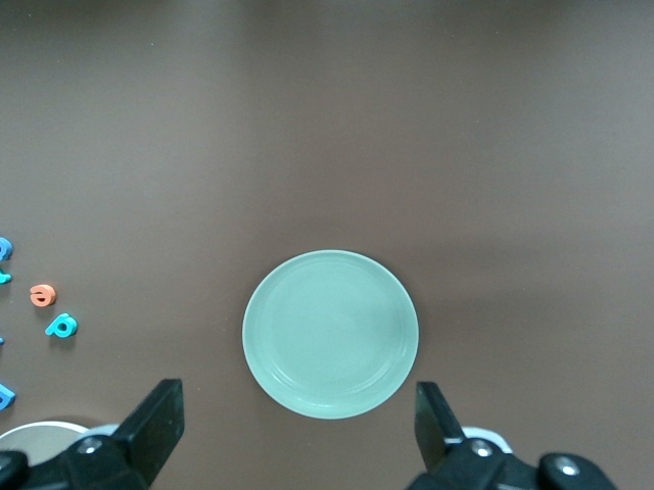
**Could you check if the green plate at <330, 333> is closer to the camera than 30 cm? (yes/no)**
no

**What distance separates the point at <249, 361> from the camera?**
45.7 cm

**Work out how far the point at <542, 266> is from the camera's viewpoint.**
45.8 cm

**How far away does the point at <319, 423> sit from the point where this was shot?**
48.7 cm

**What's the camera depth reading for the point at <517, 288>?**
46.1 cm

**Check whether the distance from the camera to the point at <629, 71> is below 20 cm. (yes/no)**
no

